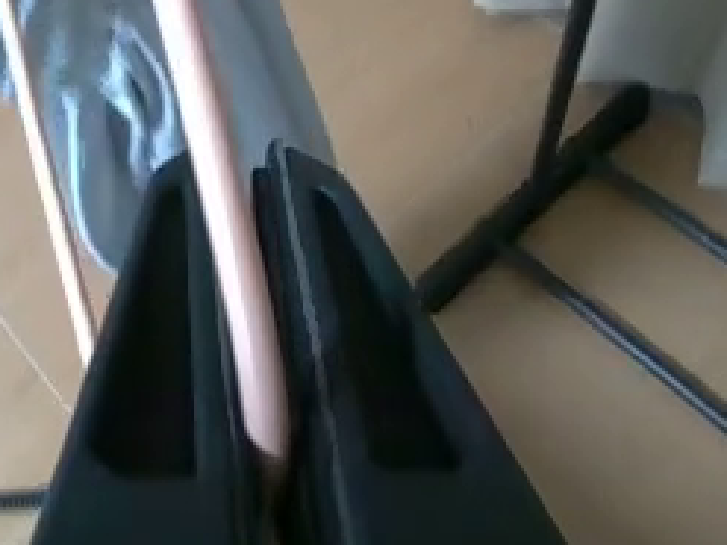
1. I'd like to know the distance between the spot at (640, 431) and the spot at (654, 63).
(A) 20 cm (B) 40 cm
B
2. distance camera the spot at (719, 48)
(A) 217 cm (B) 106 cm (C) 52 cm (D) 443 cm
B
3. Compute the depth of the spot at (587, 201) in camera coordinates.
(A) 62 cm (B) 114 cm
B
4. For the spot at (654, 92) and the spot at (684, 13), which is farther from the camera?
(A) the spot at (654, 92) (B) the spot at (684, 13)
A
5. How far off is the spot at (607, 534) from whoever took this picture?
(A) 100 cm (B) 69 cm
A
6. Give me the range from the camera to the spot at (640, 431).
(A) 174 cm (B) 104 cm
B
